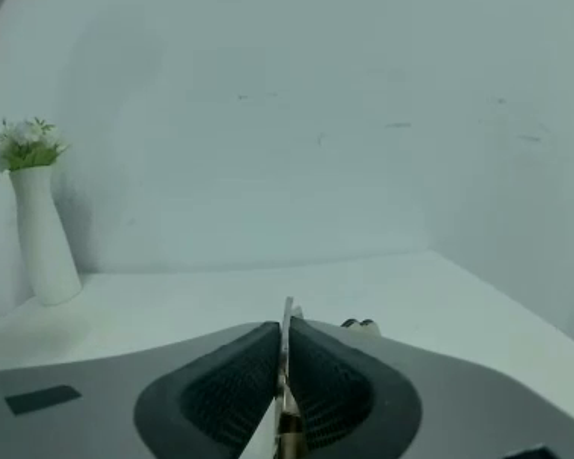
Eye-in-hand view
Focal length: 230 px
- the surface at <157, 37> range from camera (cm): 32.5
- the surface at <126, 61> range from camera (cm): 33.5
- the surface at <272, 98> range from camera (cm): 36.1
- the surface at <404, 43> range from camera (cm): 32.9
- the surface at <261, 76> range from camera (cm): 35.2
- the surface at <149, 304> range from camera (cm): 32.6
